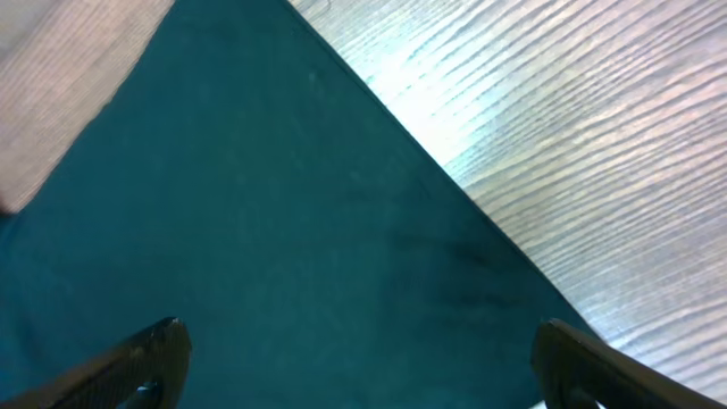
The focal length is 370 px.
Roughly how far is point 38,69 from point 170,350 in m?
0.473

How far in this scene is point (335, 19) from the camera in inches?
12.50

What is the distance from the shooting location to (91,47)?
0.380 m

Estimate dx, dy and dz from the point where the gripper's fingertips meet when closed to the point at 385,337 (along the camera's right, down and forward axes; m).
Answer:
(0.023, 0.087, 0.238)

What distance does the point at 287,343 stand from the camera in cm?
35.6

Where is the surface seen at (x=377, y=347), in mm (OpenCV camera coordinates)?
(16, 131, 335)

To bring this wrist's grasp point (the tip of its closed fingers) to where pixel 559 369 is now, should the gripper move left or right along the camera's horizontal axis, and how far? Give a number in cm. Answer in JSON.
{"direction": "right", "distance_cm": 4.6}

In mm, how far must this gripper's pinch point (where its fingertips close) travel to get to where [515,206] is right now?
240

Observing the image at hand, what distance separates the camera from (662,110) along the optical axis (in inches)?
10.54

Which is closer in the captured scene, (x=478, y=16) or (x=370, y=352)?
(x=478, y=16)

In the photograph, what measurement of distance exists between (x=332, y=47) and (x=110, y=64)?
240mm

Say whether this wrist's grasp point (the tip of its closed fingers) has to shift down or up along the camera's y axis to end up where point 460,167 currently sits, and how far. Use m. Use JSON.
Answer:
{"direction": "up", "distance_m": 0.064}

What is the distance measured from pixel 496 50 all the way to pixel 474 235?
0.490 feet

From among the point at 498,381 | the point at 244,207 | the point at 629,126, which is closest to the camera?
the point at 629,126

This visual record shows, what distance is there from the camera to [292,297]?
0.351m

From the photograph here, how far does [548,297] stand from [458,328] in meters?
0.078

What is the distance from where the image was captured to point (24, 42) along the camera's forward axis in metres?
0.399

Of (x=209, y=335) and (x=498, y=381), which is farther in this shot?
(x=209, y=335)

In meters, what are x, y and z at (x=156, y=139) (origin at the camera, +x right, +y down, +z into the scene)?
(-0.207, -0.064, 0.371)

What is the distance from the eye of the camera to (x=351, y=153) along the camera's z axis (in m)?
0.325

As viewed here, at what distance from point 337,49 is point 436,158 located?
0.419 feet

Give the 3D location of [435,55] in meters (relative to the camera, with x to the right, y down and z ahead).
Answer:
(0.062, -0.121, 0.301)

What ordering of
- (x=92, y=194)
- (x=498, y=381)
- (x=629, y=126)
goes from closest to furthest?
1. (x=629, y=126)
2. (x=498, y=381)
3. (x=92, y=194)

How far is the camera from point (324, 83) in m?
0.325

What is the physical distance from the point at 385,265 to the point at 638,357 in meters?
0.211

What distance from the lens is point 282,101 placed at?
1.101 feet

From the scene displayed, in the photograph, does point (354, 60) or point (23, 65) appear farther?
point (23, 65)
